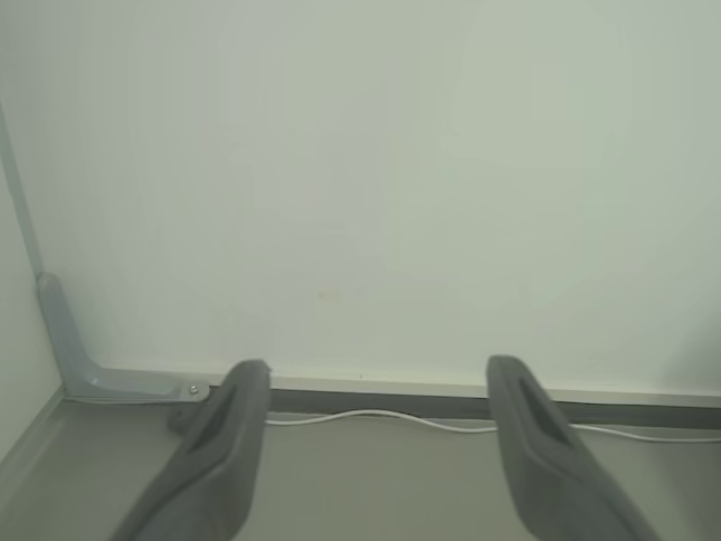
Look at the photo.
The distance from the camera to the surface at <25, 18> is 0.63 metres.
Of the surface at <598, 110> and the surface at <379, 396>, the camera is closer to the surface at <598, 110>.
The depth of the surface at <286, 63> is 0.65 metres.
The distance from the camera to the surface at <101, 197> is 0.72 metres.
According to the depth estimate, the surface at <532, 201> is 0.70 metres from the camera.
